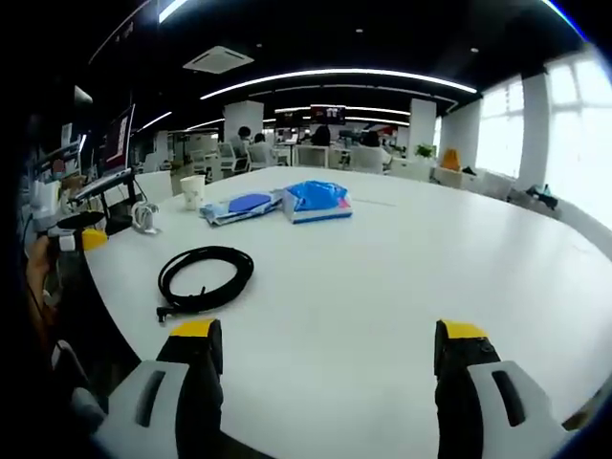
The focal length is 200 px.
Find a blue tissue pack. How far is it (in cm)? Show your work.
Pixel: (311, 200)
Endpoints: (282, 204), (349, 196)
Apparent span = sqrt((349 - 282)^2 + (204 - 196)^2) = 67 px
Physical span ≈ 14.9 cm
Distance from the camera = focal length * physical span / apparent span = 200 * 14.9 / 67 = 44.5 cm
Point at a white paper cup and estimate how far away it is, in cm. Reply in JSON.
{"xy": [192, 185], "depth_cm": 44.0}
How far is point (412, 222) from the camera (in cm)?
43.8
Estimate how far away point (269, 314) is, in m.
0.190
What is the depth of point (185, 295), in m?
0.197
